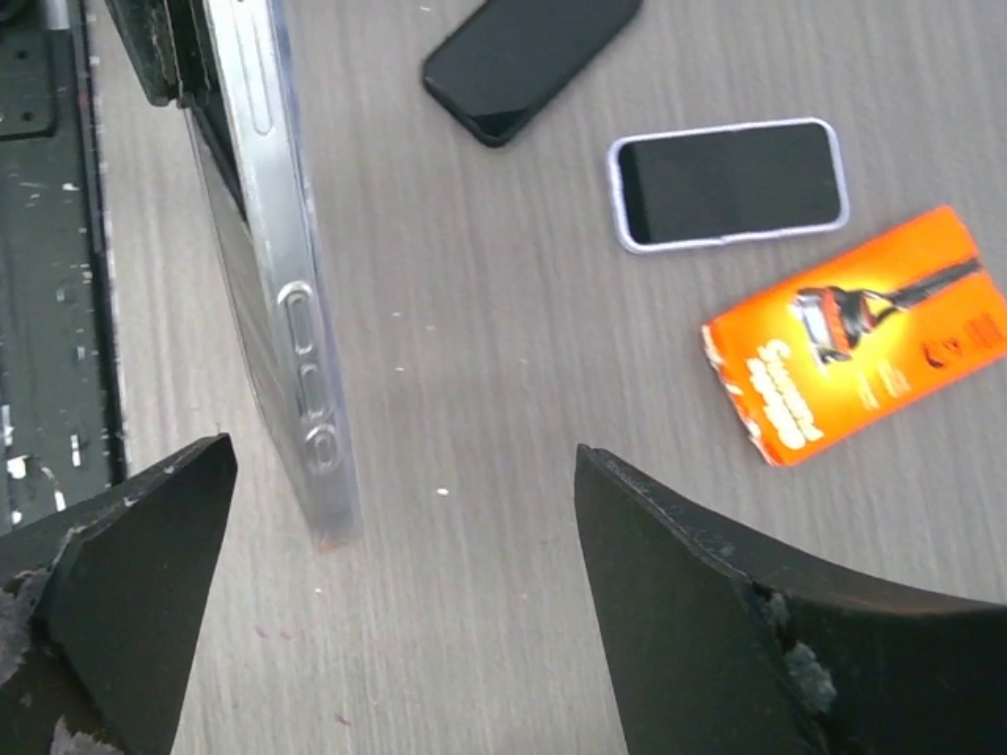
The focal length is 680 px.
- distance camera the black phone located at (524, 46)
- The range from the camera to the black phone located at (524, 46) is 17.3 inches.
- Could you tell me whether the orange Gillette box located at (858, 337) would fit into a gap 1.9 inches wide? Yes or no?
- No.
- Ignore everything else; how wide is the blk phone located at (741, 181)?
- The estimated width of the blk phone located at (741, 181) is 3.0 inches.
- The blk phone located at (741, 181) — how long is it?
- In the real world, the longest dimension of the blk phone located at (741, 181) is about 6.1 inches.
- Along the viewing direction, how far away is the blk phone located at (741, 181)?
- The distance from the camera to the blk phone located at (741, 181) is 17.2 inches.
